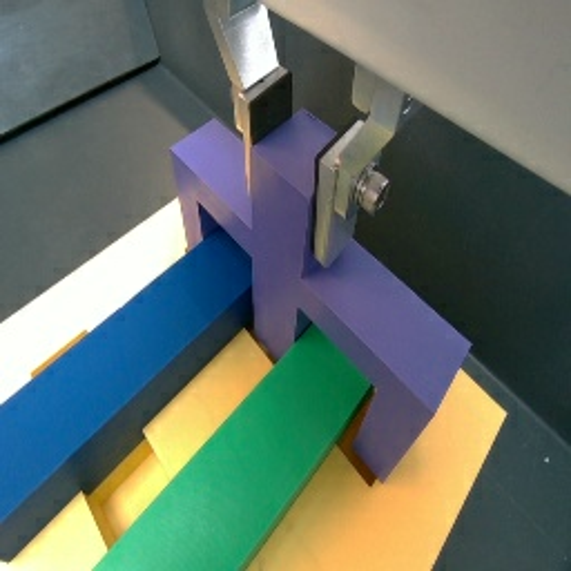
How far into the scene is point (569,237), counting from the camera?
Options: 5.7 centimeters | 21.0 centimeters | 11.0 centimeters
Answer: 21.0 centimeters
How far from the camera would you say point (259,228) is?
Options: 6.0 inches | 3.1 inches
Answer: 6.0 inches
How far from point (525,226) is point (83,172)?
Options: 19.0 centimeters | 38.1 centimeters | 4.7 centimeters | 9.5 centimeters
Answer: 38.1 centimeters
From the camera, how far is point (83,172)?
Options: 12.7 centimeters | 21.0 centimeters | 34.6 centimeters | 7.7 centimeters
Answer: 34.6 centimeters
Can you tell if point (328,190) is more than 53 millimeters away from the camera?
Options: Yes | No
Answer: Yes
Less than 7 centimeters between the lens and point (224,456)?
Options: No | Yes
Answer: No
